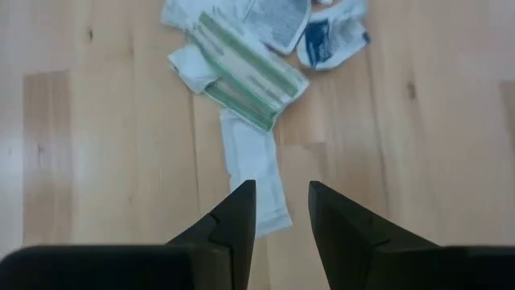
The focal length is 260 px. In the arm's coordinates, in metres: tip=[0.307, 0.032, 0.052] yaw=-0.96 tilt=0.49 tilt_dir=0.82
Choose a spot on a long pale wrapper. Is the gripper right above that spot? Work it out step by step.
Long pale wrapper: pixel (256, 164)
Spot straight below the gripper: (283, 185)
Error right in the picture ≈ -0.018 m
Error up in the picture ≈ 0.014 m
Picture right, in the arm's axes = (cos(yaw), sin(yaw)) = (cos(-0.96), sin(-0.96)) = (0.574, -0.819)
Picture up, in the arm's axes = (-sin(yaw), cos(yaw)) = (0.819, 0.574)
Move = error right × picture right + error up × picture up = -0.018 × (0.574, -0.819) + 0.014 × (0.819, 0.574) = (0.001, 0.023) m
Target = tip + move = (0.307, 0.032) + (0.001, 0.023) = (0.308, 0.055) m
Distance to move = √(0.001² + 0.023²) = 0.023 m
Lined up (within 0.02 m)? 0.023 ≥ 0.02, so no
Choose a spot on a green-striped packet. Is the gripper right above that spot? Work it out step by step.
Green-striped packet: pixel (242, 76)
Spot straight below the gripper: (283, 185)
Error right in the picture ≈ -0.026 m
Error up in the picture ≈ 0.071 m
Picture right, in the arm's axes = (cos(yaw), sin(yaw)) = (cos(-0.96), sin(-0.96)) = (0.574, -0.819)
Picture up, in the arm's axes = (-sin(yaw), cos(yaw)) = (0.819, 0.574)
Move = error right × picture right + error up × picture up = -0.026 × (0.574, -0.819) + 0.071 × (0.819, 0.574) = (0.043, 0.062) m
Target = tip + move = (0.307, 0.032) + (0.043, 0.062) = (0.350, 0.094) m
Distance to move = √(0.043² + 0.062²) = 0.075 m
Lined up (within 0.02 m)? 0.075 ≥ 0.02, so no
